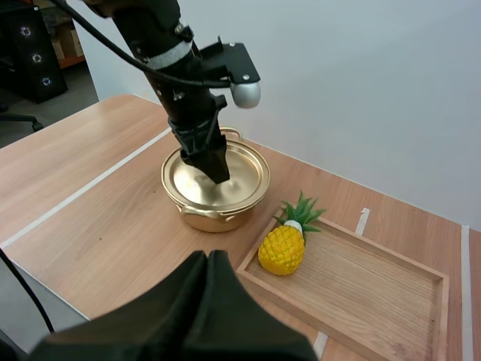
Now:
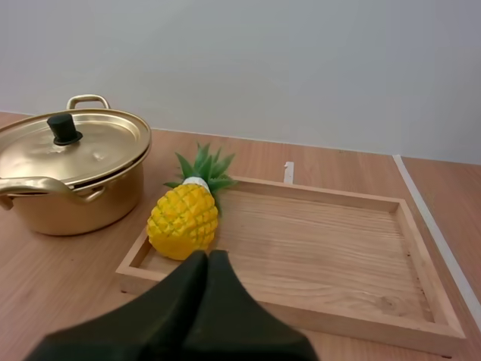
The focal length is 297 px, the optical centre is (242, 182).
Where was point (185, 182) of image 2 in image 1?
[288, 223]
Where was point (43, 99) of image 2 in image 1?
hidden
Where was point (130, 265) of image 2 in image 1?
[244, 269]
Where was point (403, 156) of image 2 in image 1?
[471, 229]
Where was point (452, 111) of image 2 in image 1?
out of view
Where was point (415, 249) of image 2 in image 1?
[438, 319]
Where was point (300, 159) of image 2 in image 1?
[376, 208]
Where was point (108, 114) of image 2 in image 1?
[244, 148]
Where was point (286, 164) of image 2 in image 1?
[363, 210]
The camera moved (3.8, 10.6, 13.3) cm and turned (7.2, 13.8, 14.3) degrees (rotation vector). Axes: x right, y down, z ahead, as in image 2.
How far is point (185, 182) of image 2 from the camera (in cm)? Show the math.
In image 1: (288, 223)
Lens distortion: small
With the camera's turn undone = (288, 223) rotated by (-7.2, -13.8, -14.3) degrees = (230, 257)
Disparity in y = 257 − 182 = 75 px
Pixels from centre = 257 − 182 = 75 px
Depth = (focal length × move down − pixels from centre × move ahead) / disparity = (297 × 10.6 − 75 × 13.3) / 75 = (3148.2 − 997.5) / 75 = 2150.7 / 75 = 28.7 cm
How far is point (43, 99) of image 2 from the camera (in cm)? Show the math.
In image 1: hidden, so can't triangulate
Estimated depth ≈ 52.0 cm
